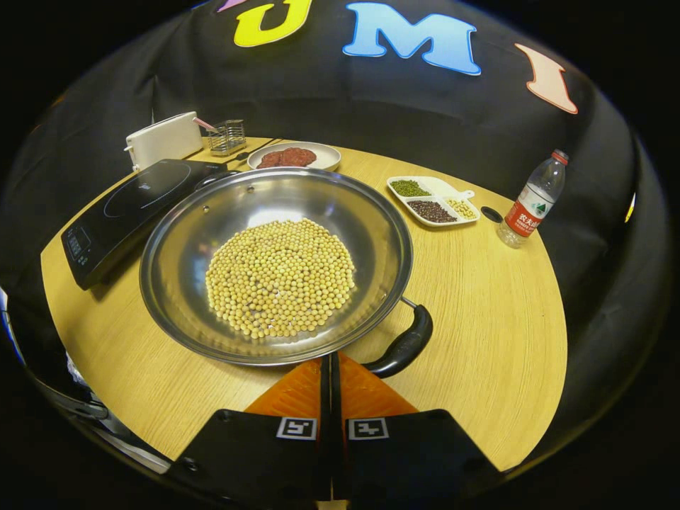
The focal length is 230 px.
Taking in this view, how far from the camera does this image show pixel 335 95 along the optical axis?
488 mm

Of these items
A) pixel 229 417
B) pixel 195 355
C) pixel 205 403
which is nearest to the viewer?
pixel 229 417

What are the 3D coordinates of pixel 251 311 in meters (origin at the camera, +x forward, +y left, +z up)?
(0.203, 0.085, -0.062)

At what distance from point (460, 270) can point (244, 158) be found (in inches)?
20.60

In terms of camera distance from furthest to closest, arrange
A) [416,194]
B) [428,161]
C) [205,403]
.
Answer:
1. [428,161]
2. [416,194]
3. [205,403]

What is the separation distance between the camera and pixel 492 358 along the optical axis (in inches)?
7.53

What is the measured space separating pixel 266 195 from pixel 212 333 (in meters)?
0.20

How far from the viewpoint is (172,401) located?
0.13 metres

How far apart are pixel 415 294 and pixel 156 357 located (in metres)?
0.31

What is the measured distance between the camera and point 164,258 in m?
0.19

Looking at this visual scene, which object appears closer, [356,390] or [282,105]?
[356,390]

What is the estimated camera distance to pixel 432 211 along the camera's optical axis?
14.54 inches

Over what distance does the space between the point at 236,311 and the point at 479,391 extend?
272 mm

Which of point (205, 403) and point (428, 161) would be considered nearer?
point (205, 403)

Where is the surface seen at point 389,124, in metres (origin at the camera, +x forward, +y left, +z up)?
(0.512, -0.137, 0.401)

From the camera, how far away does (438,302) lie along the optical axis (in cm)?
24.9

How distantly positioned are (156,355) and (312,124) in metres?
0.72

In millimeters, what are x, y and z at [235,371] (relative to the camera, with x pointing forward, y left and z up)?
(168, 95, -122)

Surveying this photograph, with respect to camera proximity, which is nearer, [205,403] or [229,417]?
[229,417]

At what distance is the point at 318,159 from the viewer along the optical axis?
501mm

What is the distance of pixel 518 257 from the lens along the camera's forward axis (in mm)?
318

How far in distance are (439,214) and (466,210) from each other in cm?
7.9

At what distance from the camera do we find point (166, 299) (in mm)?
160
